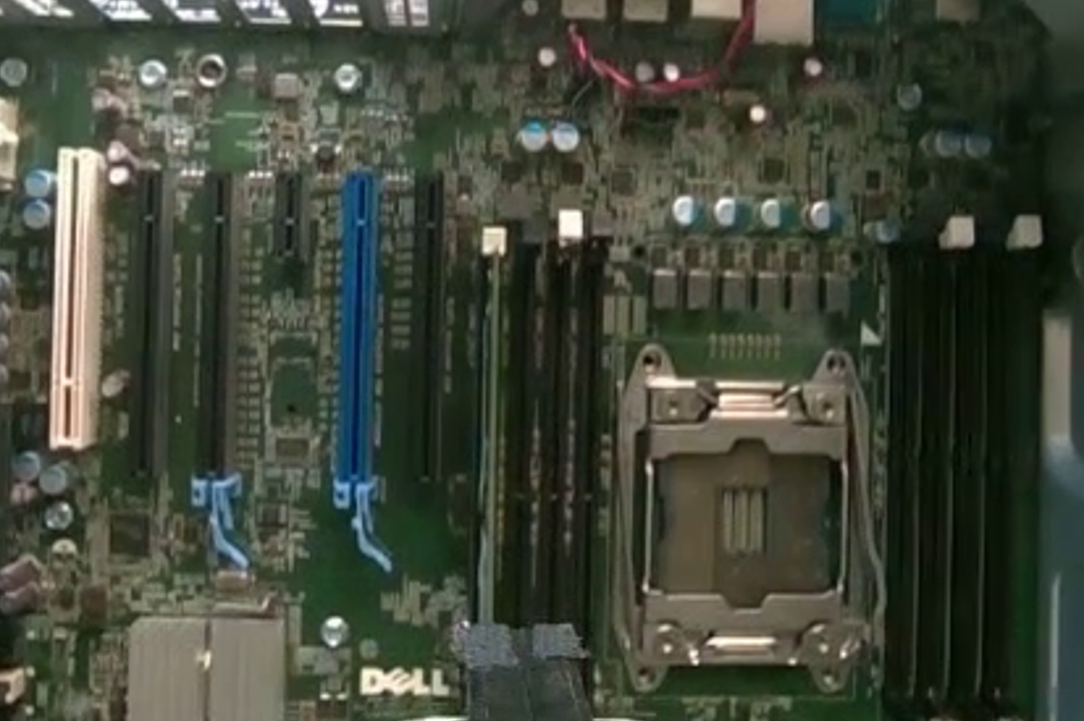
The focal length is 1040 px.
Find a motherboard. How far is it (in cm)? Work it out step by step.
Location: (381, 347)
Opposite edges: (8, 408), (1008, 394)
Span in pixels = √((1008 − 8)² + (408 − 394)²) = 1000 px
Real span ≈ 30.2 cm
Distance = focal length × real span / span in pixels = 1040 × 30.2 / 1000 = 31.4 cm
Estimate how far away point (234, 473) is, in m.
0.307
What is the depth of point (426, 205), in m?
0.303
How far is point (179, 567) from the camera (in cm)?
30.8
